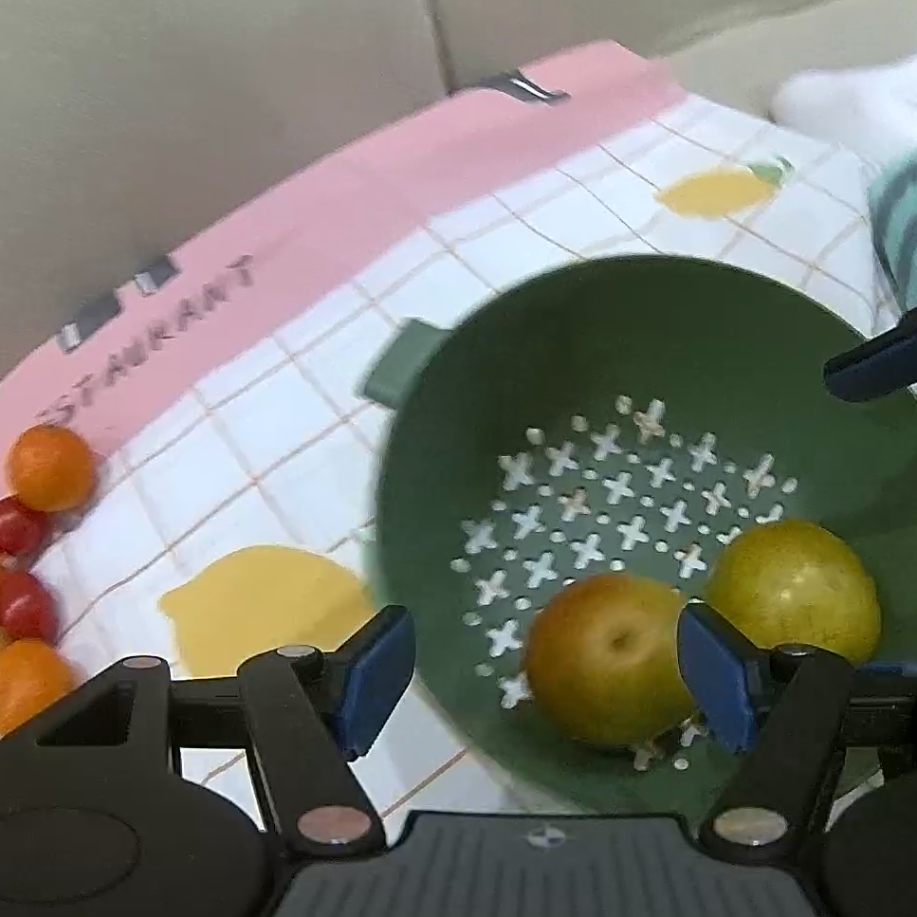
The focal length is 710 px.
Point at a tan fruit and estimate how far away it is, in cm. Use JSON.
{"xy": [601, 650], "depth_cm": 19.7}
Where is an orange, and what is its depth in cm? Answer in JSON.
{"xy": [48, 470], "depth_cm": 26.0}
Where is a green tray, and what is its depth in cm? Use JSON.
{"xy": [675, 376], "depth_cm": 29.3}
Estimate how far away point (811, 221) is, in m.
0.343
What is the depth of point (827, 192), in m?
0.350
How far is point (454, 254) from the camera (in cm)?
35.3
